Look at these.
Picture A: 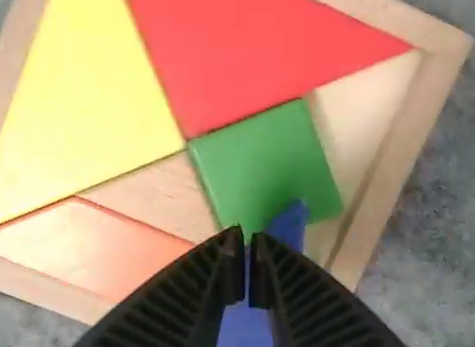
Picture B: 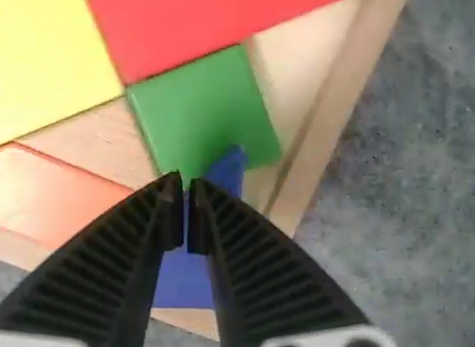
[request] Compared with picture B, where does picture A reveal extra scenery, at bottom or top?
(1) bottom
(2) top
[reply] 2
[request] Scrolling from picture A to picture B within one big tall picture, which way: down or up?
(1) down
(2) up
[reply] 1
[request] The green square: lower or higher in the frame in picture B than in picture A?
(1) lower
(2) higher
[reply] 2
